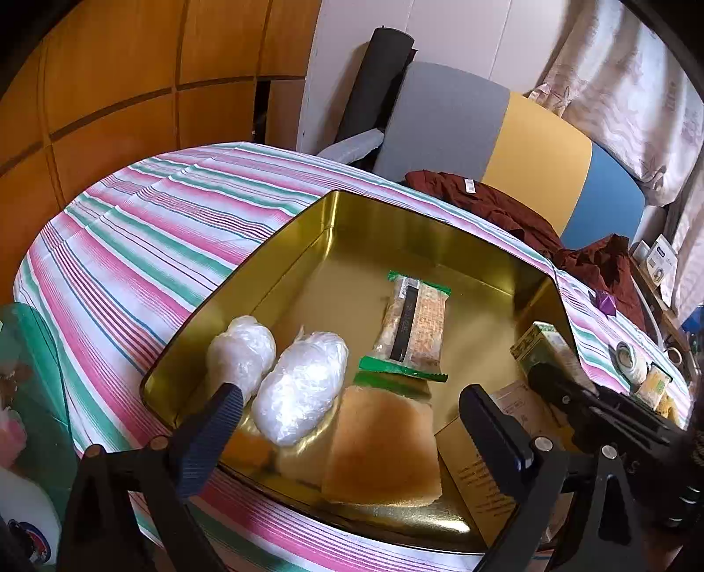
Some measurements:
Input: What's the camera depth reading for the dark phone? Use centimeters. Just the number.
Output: no dark phone visible
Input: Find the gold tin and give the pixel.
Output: x=303, y=246
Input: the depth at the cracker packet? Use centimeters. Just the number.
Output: 19.9
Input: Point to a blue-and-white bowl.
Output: not in view
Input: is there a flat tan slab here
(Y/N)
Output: Y
